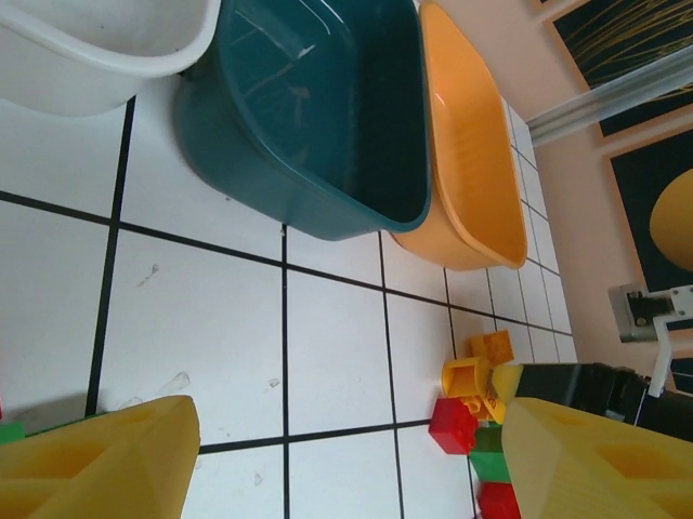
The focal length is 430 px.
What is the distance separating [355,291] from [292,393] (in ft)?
0.300

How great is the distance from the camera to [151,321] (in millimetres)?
195

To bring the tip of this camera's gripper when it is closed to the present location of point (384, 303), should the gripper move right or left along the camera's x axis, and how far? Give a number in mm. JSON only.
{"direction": "right", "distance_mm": 30}

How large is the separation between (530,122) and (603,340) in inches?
16.69

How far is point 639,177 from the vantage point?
0.715 metres

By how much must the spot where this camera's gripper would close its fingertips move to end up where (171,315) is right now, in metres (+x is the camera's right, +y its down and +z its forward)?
(-0.083, -0.009, 0.109)

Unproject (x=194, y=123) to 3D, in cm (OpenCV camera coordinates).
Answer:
(-7.4, -6.8, 21.0)

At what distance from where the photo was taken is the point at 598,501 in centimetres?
6.1

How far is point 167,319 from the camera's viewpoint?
0.201 meters

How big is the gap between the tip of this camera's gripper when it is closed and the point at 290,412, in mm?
158

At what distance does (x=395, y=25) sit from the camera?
14.04 inches

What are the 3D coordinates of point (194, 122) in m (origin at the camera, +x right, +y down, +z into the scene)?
(-0.074, -0.069, 0.210)

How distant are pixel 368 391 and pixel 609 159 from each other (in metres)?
0.700

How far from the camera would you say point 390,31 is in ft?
1.183

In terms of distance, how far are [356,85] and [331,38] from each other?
0.149 ft

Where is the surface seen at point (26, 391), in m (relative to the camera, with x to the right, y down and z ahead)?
(-0.116, 0.048, 0.155)

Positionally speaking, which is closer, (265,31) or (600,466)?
(600,466)

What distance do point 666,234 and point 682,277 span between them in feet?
0.238

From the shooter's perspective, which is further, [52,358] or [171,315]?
[171,315]

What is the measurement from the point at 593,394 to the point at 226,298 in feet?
0.805

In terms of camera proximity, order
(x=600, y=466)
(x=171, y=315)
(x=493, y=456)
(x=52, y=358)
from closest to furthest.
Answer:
(x=600, y=466) < (x=52, y=358) < (x=171, y=315) < (x=493, y=456)

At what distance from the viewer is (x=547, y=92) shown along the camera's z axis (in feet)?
2.454

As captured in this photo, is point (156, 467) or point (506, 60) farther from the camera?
point (506, 60)

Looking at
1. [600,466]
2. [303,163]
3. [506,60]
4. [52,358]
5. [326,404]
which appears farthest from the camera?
[506,60]

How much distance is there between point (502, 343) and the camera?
0.418 m

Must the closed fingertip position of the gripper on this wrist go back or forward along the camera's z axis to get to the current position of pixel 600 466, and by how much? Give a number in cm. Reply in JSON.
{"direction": "back", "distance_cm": 3.1}

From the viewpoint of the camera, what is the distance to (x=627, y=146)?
2.419ft
